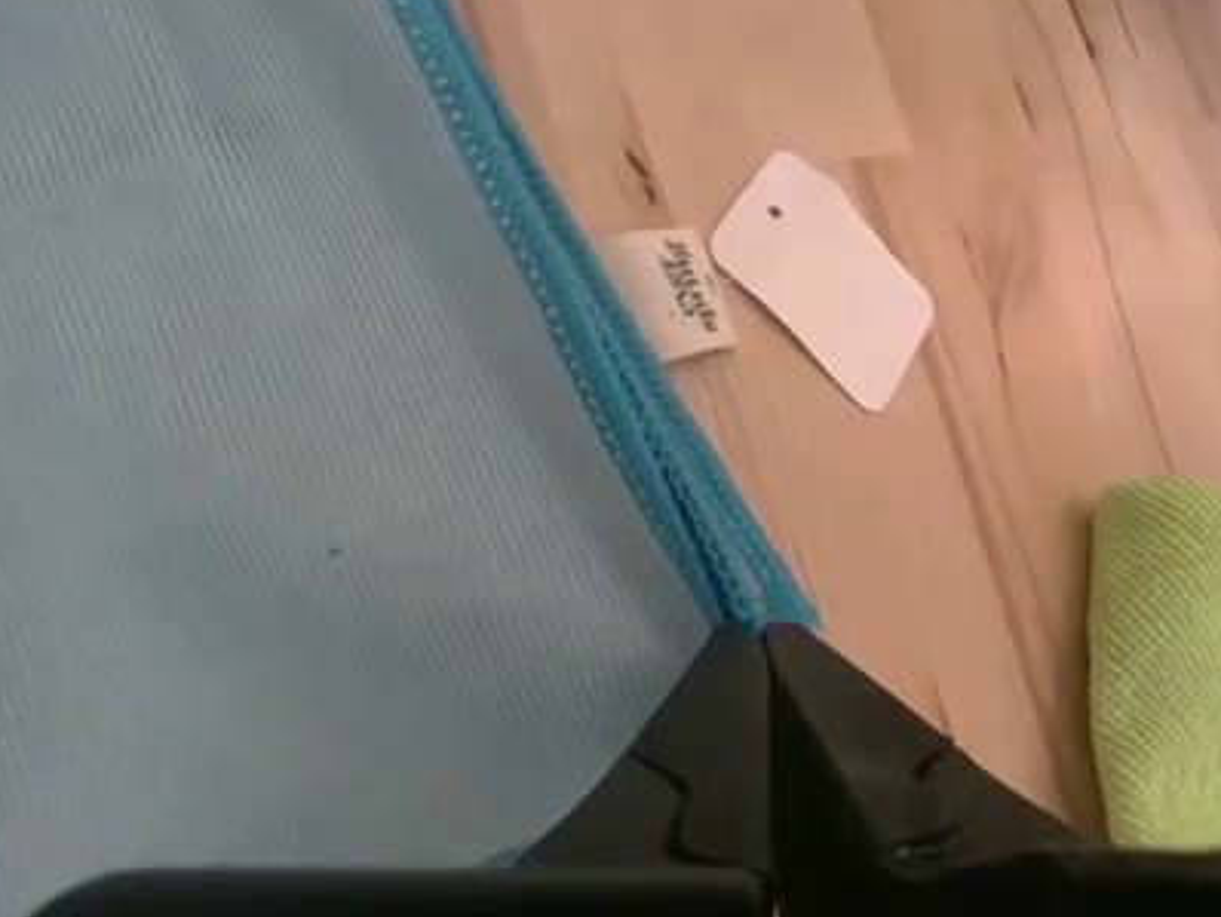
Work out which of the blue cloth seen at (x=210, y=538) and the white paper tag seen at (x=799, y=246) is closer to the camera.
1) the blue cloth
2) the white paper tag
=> 1)
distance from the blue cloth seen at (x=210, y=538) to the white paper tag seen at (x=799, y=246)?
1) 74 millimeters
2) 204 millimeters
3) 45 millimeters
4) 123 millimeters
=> 4)
